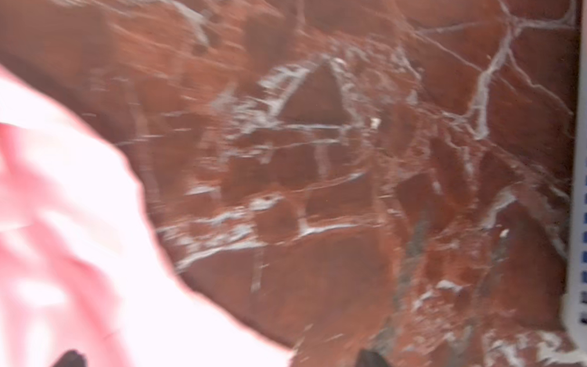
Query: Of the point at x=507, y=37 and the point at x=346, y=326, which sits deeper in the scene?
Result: the point at x=507, y=37
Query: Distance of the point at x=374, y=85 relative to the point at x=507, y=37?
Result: 101 millimeters
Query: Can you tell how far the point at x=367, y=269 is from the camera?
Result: 243 millimeters
